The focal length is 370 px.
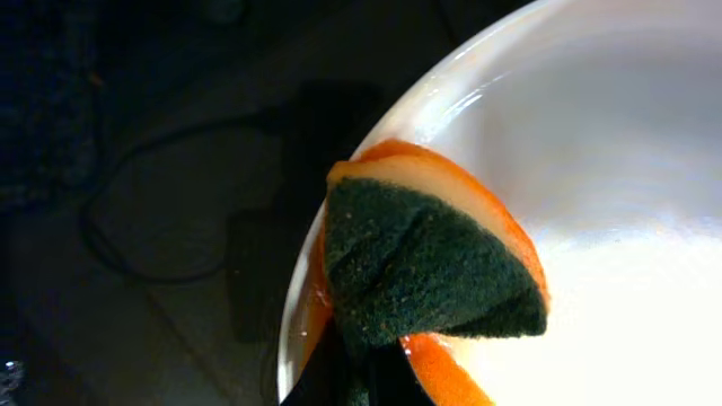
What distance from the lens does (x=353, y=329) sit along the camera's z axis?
0.077 meters

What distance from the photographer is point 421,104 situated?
9.4 centimetres

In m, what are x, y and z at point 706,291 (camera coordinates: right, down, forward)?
(0.110, 0.028, 0.116)

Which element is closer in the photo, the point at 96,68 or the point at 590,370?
the point at 96,68

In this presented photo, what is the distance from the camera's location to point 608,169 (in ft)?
0.343

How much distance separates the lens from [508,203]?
10.4 centimetres

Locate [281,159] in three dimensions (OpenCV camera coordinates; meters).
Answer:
(-0.021, -0.012, 0.096)

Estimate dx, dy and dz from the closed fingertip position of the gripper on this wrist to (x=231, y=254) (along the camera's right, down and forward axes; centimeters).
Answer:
(-3.4, -2.0, 0.4)

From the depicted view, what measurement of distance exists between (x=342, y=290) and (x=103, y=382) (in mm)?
81

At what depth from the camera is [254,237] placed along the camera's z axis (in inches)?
3.91

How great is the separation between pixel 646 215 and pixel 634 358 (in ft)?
0.161

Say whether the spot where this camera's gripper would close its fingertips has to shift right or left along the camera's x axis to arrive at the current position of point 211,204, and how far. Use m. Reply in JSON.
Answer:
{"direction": "left", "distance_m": 0.039}

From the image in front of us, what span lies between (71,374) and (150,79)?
0.278 ft

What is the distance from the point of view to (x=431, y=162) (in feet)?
0.307

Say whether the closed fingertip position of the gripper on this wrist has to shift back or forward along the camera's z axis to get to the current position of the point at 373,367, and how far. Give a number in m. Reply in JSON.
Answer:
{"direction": "back", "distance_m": 0.029}

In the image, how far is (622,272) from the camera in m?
0.113

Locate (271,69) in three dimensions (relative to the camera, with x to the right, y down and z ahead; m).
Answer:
(-0.022, -0.033, 0.091)

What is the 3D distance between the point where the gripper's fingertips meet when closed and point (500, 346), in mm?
50

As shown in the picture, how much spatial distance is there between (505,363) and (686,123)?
8.8cm

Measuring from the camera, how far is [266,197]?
98 mm

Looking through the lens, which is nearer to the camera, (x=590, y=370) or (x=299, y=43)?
(x=299, y=43)

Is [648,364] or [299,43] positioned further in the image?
[648,364]

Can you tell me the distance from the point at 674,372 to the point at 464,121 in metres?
0.114

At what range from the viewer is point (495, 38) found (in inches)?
3.55

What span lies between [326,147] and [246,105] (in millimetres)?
23
